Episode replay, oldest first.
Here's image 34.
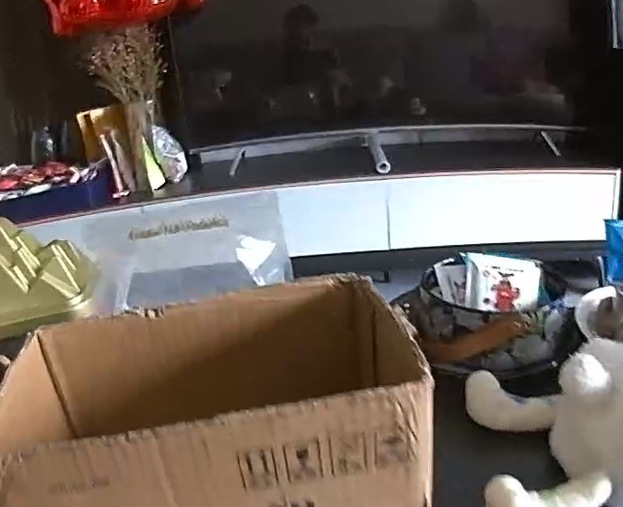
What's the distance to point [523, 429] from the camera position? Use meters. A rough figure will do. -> 0.4 m.
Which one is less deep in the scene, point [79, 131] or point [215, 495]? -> Point [215, 495].
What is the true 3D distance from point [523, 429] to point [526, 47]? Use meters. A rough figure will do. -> 1.5 m.
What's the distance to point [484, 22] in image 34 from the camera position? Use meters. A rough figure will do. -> 1.5 m.
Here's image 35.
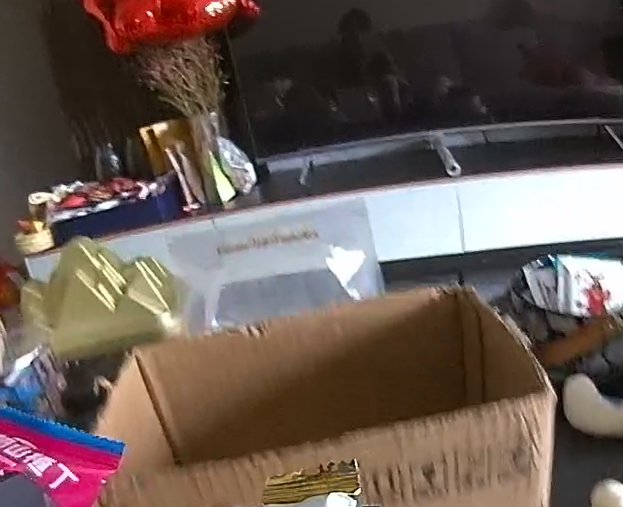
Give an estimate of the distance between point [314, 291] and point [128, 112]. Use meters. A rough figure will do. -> 1.5 m.
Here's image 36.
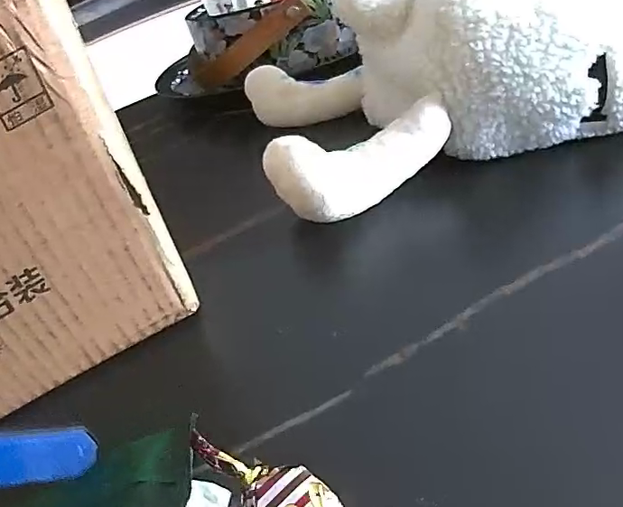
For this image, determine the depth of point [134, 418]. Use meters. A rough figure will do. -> 0.2 m.
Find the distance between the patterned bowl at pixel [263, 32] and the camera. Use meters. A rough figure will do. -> 0.4 m.
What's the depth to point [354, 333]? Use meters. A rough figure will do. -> 0.2 m.
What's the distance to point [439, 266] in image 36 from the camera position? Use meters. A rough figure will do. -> 0.2 m.
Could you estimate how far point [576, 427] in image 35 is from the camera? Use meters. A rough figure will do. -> 0.4 m.
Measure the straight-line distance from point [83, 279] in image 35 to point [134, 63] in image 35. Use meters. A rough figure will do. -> 1.3 m.
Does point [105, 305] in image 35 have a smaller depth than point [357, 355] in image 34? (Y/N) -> N.
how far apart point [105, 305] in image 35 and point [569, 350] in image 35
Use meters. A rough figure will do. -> 0.4 m.
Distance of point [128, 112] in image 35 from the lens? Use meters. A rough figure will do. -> 1.8 m.
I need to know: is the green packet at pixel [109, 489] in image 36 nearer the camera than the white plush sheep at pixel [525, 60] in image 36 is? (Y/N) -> Y.
